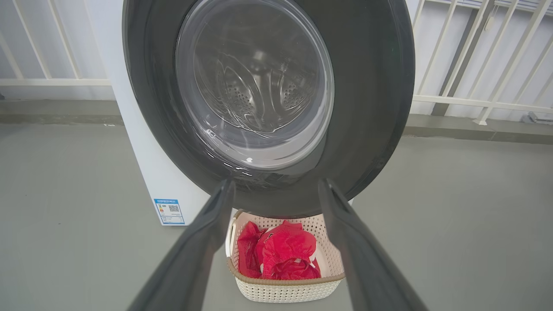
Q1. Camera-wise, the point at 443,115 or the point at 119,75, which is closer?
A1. the point at 119,75

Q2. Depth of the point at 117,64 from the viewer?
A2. 38.2 centimetres

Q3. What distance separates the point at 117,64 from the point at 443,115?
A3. 174.5 centimetres

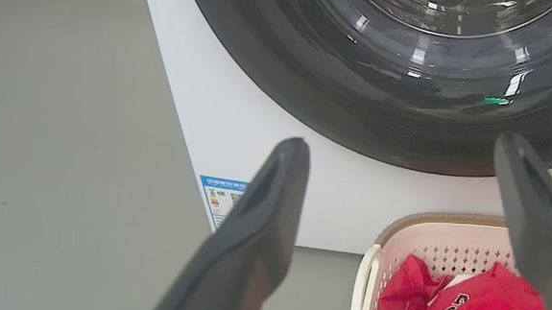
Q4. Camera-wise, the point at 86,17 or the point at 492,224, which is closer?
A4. the point at 492,224

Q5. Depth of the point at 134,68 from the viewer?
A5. 103.2 centimetres

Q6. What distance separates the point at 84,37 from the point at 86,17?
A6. 10.1 centimetres

